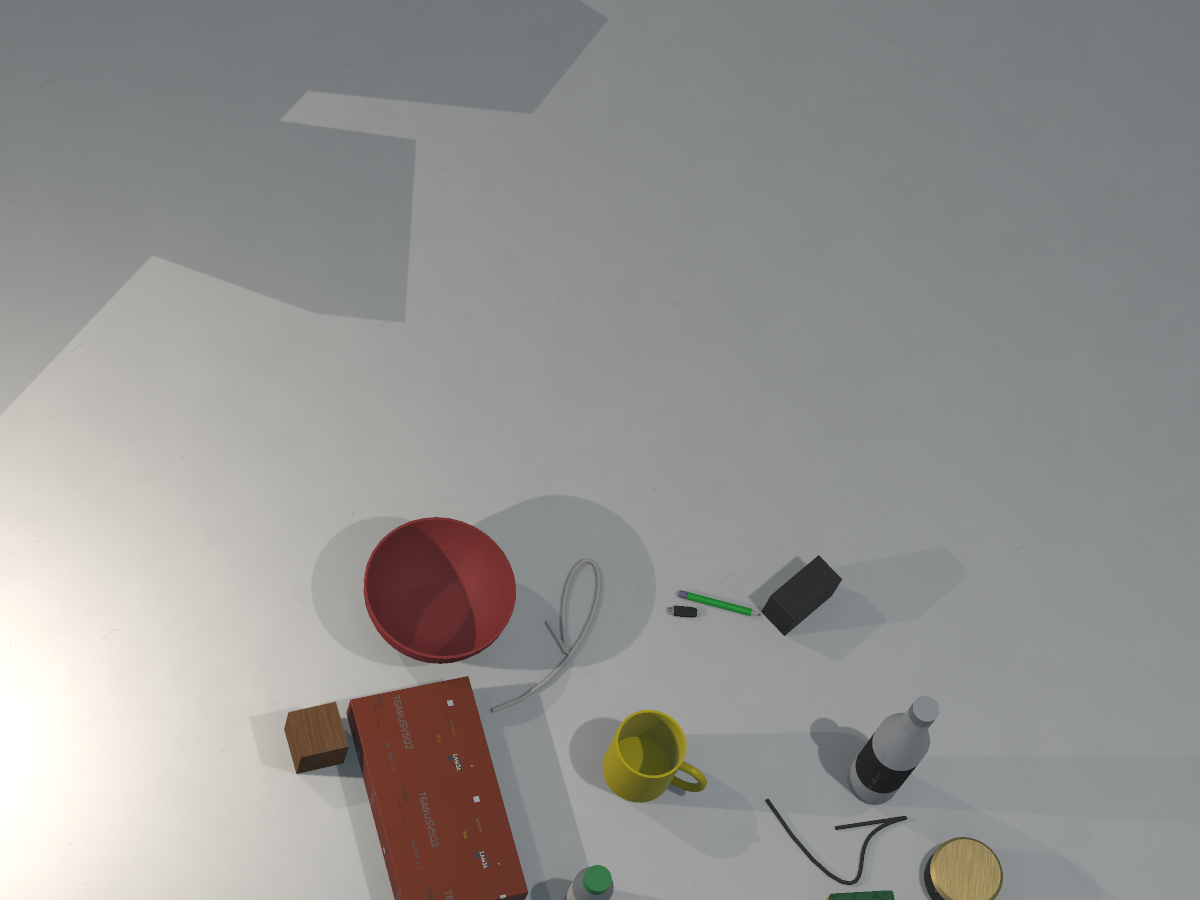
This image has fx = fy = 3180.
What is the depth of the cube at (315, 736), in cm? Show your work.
True span ≈ 6.8 cm
Endpoints: (308, 708), (323, 767)
Apparent span = √((323 − 308)² + (767 − 708)²) = 61 px
Distance = focal length × true span ÷ apparent span = 3180 × 6.8 ÷ 61 = 354.5 cm
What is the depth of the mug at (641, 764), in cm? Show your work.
True span ≈ 9.9 cm
Endpoints: (606, 781), (686, 743)
Apparent span = √((686 − 606)² + (781 − 743)²) = 89 px
Distance = focal length × true span ÷ apparent span = 3180 × 9.9 ÷ 89 = 353.7 cm
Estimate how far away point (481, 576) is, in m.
3.643
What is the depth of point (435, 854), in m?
3.471
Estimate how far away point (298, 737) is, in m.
3.490
